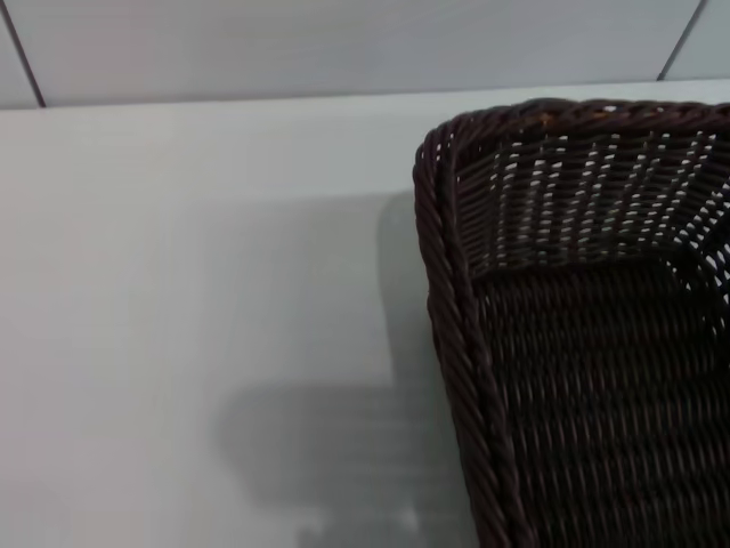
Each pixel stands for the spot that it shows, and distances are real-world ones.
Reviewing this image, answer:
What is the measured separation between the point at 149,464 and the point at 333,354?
11.0 centimetres

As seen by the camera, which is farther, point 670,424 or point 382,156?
point 382,156

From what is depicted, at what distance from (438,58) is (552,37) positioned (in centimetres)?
7.8

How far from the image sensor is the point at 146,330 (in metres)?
0.39

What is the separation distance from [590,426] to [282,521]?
0.17m

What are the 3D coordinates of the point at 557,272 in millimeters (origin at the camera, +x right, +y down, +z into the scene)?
(120, -3, 419)

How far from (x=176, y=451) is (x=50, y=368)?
8.4cm

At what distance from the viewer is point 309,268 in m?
0.42

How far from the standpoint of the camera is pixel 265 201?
17.48 inches

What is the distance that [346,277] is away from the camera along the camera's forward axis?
1.369ft

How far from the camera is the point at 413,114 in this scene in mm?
494

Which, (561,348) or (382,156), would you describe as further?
(382,156)

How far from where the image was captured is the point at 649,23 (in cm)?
47.9

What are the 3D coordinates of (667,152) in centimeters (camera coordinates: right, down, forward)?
(16.1, -6.5, 36.4)

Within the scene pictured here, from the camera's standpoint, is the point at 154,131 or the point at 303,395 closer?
the point at 303,395

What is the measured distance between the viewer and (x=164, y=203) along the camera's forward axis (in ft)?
1.44

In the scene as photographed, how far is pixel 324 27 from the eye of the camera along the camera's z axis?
43.9 cm

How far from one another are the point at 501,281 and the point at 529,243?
0.091 feet

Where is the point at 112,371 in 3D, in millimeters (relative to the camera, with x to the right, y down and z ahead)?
(-131, 51, 376)

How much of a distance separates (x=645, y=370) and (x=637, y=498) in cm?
7.3

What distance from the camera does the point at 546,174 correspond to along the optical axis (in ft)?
1.18
